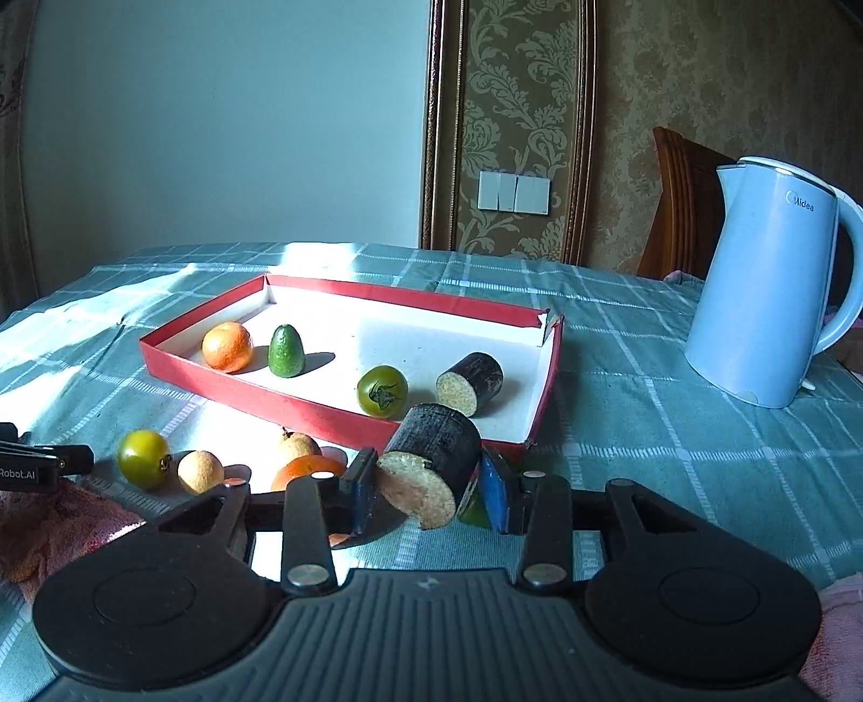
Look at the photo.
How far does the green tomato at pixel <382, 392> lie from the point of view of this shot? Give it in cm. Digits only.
25
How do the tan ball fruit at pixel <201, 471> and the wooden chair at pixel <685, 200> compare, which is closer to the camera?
tan ball fruit
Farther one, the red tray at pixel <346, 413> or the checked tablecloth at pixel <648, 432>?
checked tablecloth
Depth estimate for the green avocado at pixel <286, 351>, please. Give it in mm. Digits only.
293
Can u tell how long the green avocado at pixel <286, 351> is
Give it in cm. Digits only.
4
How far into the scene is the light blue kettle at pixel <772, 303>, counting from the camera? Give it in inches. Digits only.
10
